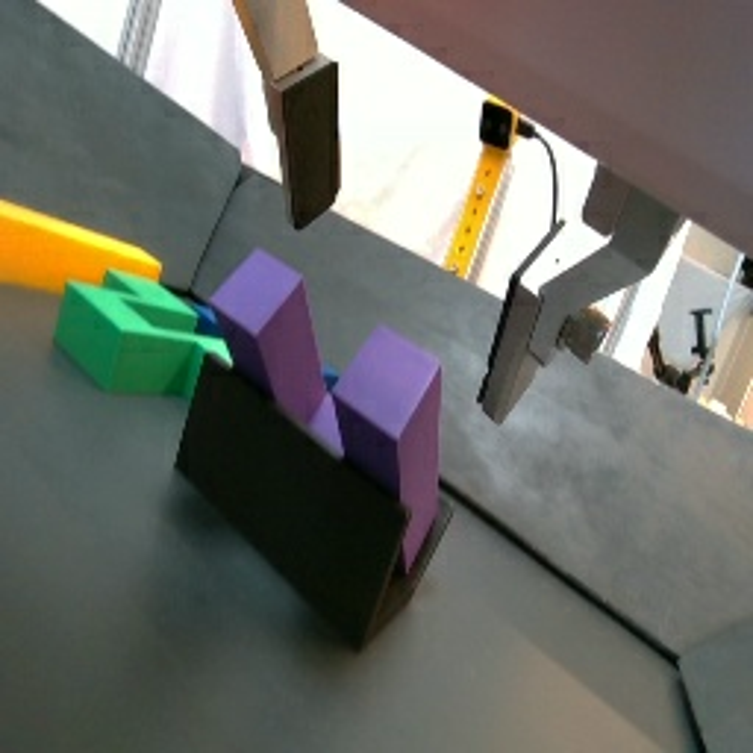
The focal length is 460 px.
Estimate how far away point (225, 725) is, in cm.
13.3
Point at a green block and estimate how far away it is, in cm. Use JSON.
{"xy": [130, 333], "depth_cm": 26.6}
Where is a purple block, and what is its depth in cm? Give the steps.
Pixel: (263, 307)
Endpoints: (229, 349), (309, 329)
Size in the image = √((309 - 229)² + (349 - 329)²) = 82 px
Actual size ≈ 3.7 cm
Distance = focal length · actual size / size in the image = 460 · 3.7 / 82 = 20.8 cm
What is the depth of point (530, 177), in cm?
59.9
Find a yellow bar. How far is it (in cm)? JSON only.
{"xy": [36, 248], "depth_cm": 33.6}
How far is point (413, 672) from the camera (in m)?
0.192
